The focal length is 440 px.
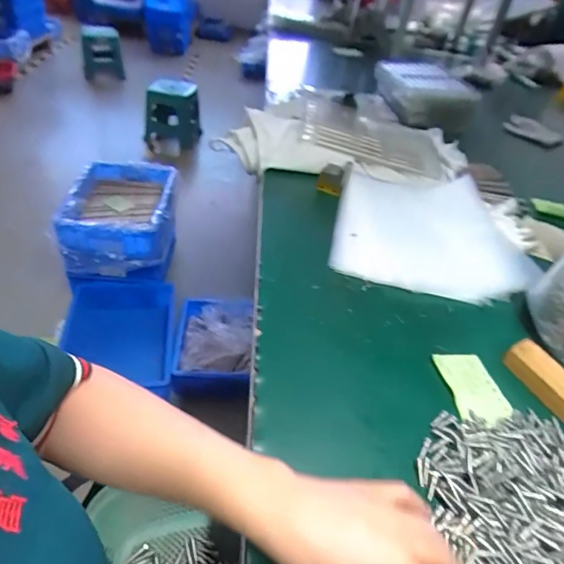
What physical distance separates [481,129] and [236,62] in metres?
1.701

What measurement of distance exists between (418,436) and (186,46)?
2360 mm

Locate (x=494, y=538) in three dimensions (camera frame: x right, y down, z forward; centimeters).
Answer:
(16.7, 20.1, 34.2)

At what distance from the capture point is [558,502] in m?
0.363

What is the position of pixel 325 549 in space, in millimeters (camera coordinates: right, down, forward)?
(26, 161, 262)

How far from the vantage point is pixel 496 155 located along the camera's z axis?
985mm

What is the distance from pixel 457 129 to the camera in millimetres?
915

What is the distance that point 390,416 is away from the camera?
43.5cm

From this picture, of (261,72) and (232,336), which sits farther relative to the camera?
(261,72)

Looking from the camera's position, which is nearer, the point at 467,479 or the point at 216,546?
the point at 467,479

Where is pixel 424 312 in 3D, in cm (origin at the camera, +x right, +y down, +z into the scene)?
(18.0, 3.9, 55.0)

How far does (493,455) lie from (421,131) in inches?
28.10

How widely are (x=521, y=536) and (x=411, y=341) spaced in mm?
221

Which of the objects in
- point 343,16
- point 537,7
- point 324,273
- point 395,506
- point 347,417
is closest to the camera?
point 395,506

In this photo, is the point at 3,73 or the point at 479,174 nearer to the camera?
the point at 479,174

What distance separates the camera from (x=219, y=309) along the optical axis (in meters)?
1.295

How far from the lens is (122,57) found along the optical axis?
2.107 metres

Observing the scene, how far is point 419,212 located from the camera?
722 mm

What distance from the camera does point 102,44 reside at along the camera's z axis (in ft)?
6.702

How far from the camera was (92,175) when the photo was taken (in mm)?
1384

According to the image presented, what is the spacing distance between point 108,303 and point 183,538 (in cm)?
104.2

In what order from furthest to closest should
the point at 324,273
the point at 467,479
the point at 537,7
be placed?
the point at 537,7 → the point at 324,273 → the point at 467,479

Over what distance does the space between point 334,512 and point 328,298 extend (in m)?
0.301
